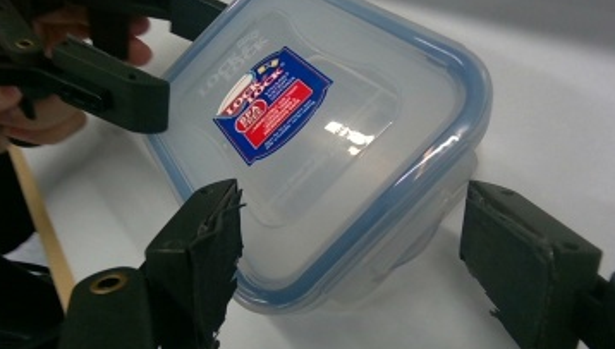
- closer to camera (the surface at column 536, row 28 vs the surface at column 395, row 167): The surface at column 395, row 167.
- closer to camera (the surface at column 461, row 312 vs the surface at column 169, row 112): The surface at column 461, row 312.
- the surface at column 509, row 134 z-depth: 5 inches.
- the surface at column 552, row 45–the surface at column 395, row 167 distance: 4 inches.
- estimated depth of the surface at column 552, row 45: 6 inches.
- the surface at column 536, row 0 z distance from camera: 6 inches.
